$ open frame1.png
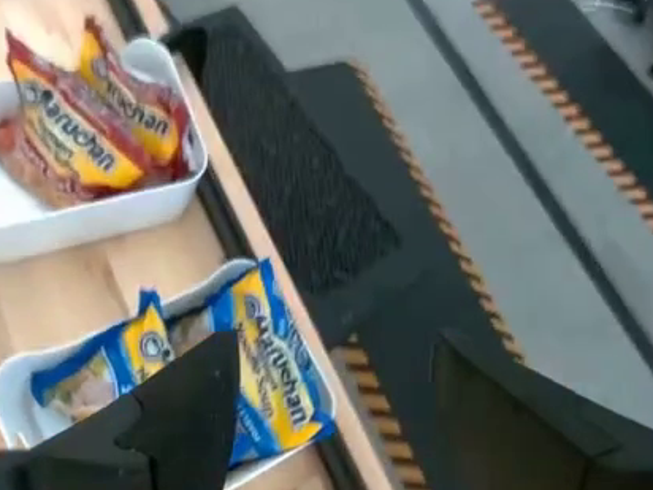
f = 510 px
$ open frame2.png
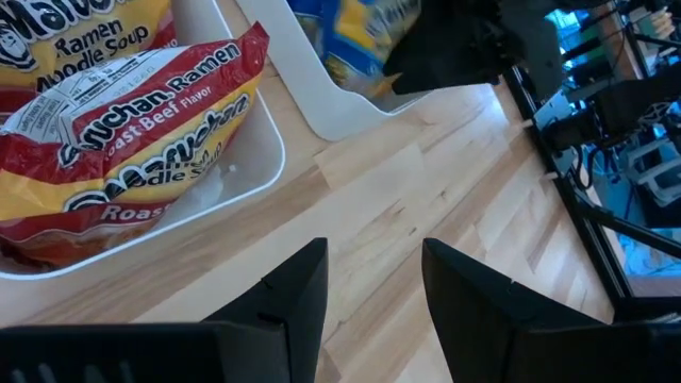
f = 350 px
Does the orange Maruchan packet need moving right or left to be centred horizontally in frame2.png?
Right
